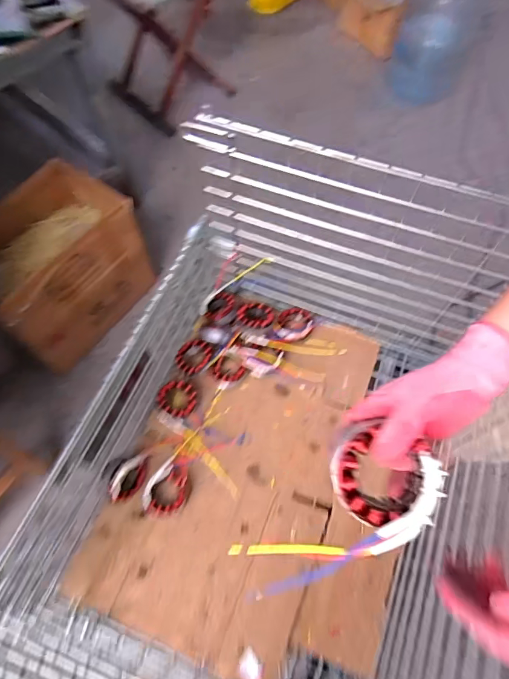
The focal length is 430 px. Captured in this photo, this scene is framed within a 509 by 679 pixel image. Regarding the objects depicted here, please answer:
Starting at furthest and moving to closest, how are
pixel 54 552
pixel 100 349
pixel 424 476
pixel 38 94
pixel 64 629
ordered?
1. pixel 38 94
2. pixel 100 349
3. pixel 54 552
4. pixel 64 629
5. pixel 424 476

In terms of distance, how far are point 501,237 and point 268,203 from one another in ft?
1.256

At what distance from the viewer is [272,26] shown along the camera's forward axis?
1797 mm

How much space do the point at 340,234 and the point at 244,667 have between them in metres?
0.799

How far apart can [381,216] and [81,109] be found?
100.1 centimetres

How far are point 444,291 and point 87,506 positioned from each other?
2.631ft

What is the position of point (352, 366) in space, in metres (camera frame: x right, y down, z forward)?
(0.239, 0.066, 1.035)

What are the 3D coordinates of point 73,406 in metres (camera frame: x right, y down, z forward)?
(-0.458, 0.169, 1.096)

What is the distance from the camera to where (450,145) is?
59.24 inches

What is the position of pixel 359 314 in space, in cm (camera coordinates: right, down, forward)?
(23.9, -5.8, 96.8)

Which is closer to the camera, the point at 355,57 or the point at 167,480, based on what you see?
the point at 167,480

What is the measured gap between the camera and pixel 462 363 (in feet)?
1.174

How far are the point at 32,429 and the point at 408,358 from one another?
912 millimetres

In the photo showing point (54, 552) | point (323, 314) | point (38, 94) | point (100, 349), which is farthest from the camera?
point (38, 94)

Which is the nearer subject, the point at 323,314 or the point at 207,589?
the point at 207,589

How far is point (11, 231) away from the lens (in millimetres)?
1066

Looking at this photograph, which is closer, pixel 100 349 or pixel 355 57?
pixel 100 349

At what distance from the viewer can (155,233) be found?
4.848ft

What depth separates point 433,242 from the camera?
708 mm

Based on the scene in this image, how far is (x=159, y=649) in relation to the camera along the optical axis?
771 mm

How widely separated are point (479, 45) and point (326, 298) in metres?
1.329

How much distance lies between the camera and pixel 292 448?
932 mm

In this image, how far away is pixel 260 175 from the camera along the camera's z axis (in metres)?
0.720
